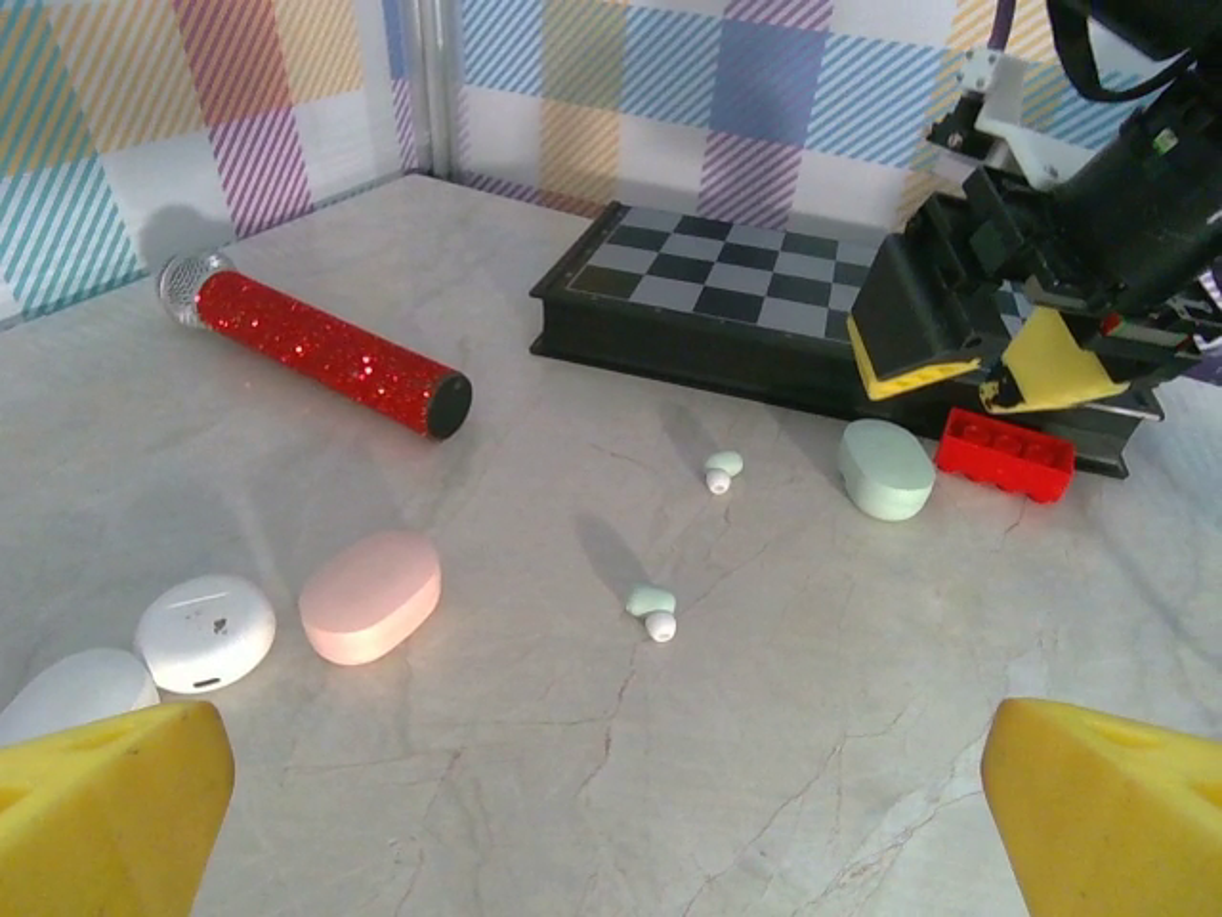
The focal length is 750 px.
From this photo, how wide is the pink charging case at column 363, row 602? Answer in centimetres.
about 5.6 centimetres
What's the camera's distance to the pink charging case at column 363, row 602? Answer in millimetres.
about 284 millimetres
